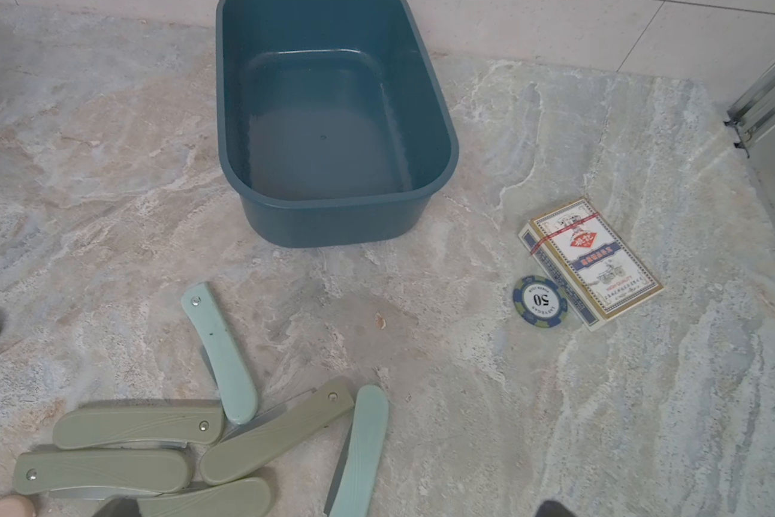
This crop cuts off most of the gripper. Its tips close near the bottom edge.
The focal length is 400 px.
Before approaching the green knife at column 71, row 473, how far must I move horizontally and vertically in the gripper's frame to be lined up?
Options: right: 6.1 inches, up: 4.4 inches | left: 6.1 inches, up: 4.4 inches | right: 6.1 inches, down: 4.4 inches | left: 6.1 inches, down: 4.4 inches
left: 6.1 inches, down: 4.4 inches
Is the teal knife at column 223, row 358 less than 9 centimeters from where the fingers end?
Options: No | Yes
No
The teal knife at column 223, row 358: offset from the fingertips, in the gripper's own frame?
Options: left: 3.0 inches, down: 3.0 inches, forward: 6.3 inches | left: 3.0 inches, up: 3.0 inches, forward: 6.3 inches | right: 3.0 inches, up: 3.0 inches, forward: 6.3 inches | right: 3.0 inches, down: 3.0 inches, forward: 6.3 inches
left: 3.0 inches, down: 3.0 inches, forward: 6.3 inches
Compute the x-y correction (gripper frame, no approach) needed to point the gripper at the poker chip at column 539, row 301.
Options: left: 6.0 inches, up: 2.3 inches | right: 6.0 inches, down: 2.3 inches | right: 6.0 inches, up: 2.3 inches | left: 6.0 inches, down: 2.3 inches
right: 6.0 inches, down: 2.3 inches
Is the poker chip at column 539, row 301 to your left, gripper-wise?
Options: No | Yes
No
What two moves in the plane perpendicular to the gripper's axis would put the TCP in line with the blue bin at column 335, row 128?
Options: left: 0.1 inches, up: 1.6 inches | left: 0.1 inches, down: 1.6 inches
left: 0.1 inches, up: 1.6 inches
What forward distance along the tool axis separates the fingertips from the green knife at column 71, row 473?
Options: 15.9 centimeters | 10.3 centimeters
10.3 centimeters
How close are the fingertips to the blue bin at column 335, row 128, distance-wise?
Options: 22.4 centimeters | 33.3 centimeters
33.3 centimeters
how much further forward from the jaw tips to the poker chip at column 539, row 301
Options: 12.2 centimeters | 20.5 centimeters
20.5 centimeters
